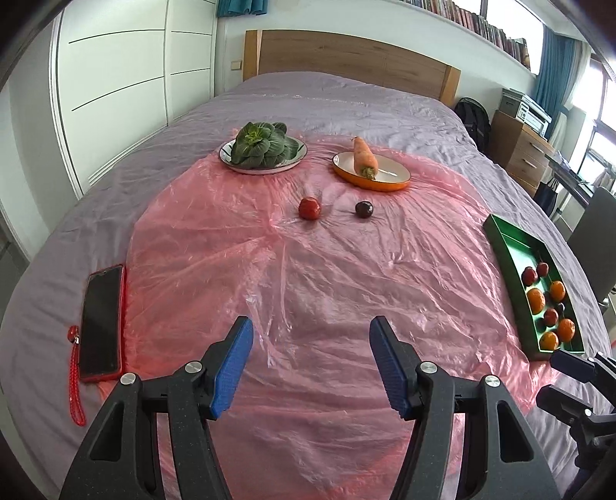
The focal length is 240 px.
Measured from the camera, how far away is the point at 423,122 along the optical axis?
0.973 metres

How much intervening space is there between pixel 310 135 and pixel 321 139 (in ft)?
0.118

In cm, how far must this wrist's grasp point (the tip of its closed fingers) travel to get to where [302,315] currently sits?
10.4

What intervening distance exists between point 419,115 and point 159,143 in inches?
48.35

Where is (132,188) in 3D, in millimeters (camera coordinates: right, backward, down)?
(-347, -354, -141)

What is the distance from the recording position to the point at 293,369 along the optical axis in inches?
7.62

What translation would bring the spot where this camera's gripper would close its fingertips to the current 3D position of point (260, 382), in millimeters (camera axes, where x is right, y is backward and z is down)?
(-41, -52, 71)

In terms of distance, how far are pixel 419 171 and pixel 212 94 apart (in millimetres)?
1757

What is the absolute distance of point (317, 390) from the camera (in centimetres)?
18.2

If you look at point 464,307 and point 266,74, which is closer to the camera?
point 464,307

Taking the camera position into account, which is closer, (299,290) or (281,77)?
(299,290)

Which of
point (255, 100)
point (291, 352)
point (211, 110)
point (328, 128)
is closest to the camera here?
point (291, 352)

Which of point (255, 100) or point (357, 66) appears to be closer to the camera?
point (255, 100)

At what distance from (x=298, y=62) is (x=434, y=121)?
0.996 meters

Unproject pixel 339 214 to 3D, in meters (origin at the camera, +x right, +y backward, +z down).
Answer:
(0.046, -0.353, -0.068)

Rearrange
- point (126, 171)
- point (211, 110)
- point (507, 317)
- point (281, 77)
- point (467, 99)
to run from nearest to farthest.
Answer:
1. point (507, 317)
2. point (126, 171)
3. point (211, 110)
4. point (281, 77)
5. point (467, 99)

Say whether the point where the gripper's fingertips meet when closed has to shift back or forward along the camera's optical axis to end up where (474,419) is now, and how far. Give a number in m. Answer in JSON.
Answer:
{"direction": "back", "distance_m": 0.078}

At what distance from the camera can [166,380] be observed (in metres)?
0.067

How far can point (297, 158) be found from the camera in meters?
0.449

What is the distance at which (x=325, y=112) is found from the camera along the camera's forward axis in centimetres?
77.0

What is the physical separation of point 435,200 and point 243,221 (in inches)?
14.01

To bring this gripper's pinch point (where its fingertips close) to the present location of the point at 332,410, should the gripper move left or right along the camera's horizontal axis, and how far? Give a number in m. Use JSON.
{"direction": "right", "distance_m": 0.020}

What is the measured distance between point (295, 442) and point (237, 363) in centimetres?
12.0

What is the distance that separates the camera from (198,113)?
2.278 ft

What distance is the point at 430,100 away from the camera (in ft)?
3.719

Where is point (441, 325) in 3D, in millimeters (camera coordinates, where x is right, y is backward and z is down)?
(152, -233, 75)

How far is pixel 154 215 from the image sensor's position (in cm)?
27.1
